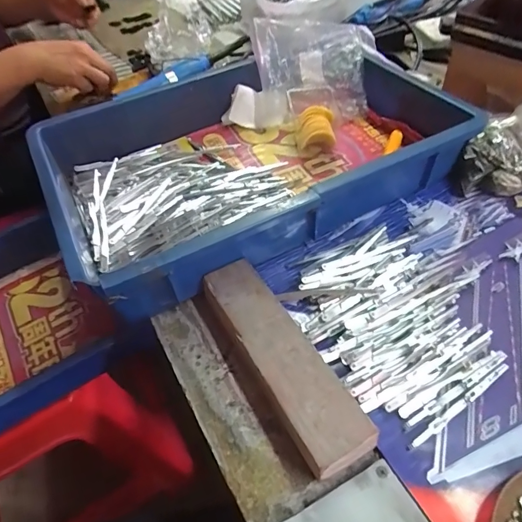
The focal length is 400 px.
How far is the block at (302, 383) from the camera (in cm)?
31.9
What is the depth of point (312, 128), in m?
0.476
